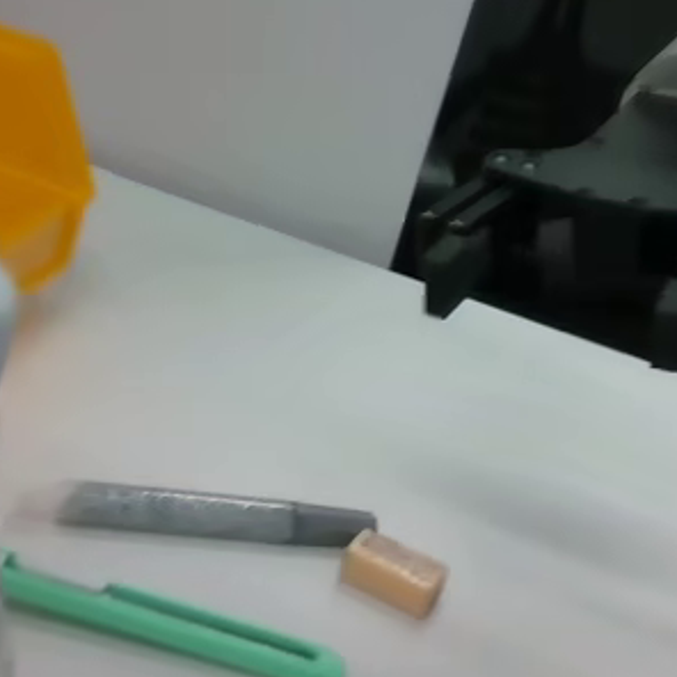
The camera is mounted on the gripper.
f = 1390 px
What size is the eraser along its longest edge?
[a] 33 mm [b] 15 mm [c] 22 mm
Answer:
a
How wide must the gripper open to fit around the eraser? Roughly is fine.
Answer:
19 mm
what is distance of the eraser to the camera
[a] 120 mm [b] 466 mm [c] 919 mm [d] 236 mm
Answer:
b
